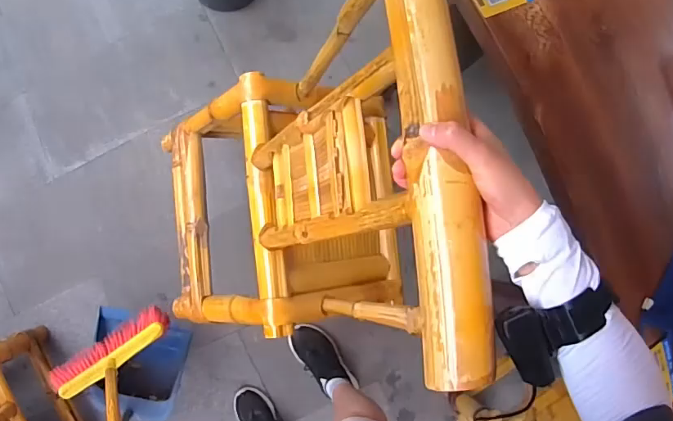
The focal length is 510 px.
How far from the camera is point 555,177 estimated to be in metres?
0.697

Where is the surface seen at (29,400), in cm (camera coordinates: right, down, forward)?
(-93.8, 59.2, 127.2)

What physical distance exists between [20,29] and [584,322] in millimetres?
1611

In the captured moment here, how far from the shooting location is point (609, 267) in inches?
27.54

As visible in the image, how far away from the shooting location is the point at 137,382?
1.115 m

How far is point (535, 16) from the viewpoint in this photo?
0.690m

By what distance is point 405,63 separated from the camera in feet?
1.340

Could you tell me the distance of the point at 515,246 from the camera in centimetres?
39.0

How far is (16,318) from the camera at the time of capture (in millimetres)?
1242

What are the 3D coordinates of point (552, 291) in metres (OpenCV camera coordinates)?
(0.175, 0.063, 0.377)

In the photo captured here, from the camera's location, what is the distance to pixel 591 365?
1.191 ft

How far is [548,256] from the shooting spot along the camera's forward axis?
370 millimetres

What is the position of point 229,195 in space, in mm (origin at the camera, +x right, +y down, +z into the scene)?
(-320, -46, 1498)
